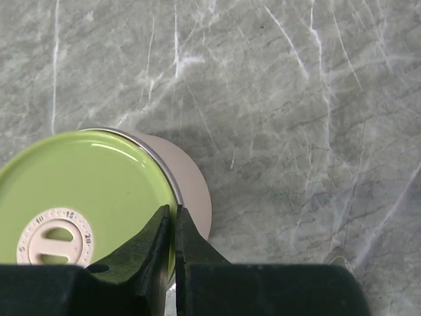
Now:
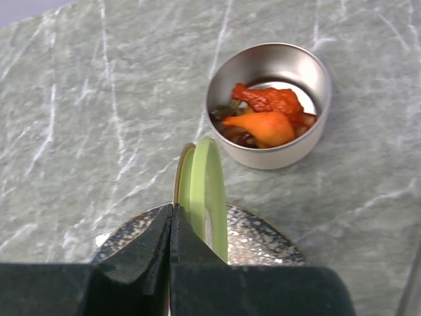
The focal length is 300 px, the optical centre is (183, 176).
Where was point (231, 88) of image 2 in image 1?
hidden
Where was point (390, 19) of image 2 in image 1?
[281, 17]
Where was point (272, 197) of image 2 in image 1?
hidden
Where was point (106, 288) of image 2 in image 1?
on the gripper
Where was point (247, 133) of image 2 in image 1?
hidden
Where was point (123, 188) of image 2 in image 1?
out of view
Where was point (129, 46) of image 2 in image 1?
out of view
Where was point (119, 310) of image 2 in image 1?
on the gripper
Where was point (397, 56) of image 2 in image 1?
[291, 91]
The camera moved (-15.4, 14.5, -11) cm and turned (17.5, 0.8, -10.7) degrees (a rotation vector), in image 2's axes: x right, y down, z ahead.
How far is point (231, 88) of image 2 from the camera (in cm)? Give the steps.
Same point in image 1: hidden, so can't triangulate
Depth by eye ≈ 31.3 cm
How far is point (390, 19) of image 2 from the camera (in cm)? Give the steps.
Same point in image 1: (281, 17)
Lens distortion: small
Without the rotation = (281, 17) rotated by (-17.5, -0.8, 10.7) degrees = (284, 139)
Disparity in y = 139 - 19 = 120 px
Pixels from centre = 139 - 176 = -37 px
Depth = (focal length × move down - pixels from centre × move ahead) / disparity = (300 × 14.5 - (-37) × (-11)) / 120 = (4350 - 407) / 120 = 3943 / 120 = 32.9 cm
